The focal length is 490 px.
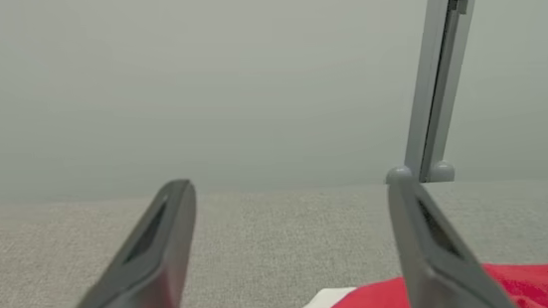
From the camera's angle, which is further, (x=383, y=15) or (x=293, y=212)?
(x=383, y=15)

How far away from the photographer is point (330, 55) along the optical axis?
66.6 cm

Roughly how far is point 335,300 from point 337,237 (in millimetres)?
104

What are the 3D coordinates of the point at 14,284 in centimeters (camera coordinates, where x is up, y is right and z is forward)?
(-8.3, -16.3, 31.3)

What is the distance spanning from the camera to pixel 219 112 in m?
0.688

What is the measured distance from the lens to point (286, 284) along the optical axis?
1.008ft

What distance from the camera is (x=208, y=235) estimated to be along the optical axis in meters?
0.365

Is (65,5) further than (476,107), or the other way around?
(476,107)

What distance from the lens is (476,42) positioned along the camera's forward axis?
684 millimetres

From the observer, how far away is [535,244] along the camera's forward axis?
13.62 inches

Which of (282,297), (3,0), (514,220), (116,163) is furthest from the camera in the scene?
(116,163)

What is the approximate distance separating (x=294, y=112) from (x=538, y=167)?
1.394ft

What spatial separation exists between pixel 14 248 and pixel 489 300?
1.178 feet

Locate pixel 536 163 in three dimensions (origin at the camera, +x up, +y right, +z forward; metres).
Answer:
(-0.016, 0.435, 0.775)

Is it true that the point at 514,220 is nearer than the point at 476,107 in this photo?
Yes

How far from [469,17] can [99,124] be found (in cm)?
53.5

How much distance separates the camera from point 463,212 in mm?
394

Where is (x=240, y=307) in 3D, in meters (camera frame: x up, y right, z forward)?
(-0.092, -0.019, 0.289)

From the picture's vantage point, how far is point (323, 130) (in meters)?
0.712

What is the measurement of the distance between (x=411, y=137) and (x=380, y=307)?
1.725ft

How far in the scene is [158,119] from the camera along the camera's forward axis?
26.95 inches

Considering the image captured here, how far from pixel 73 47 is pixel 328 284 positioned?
19.23 inches

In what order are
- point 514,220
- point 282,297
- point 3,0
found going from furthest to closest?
point 3,0
point 514,220
point 282,297
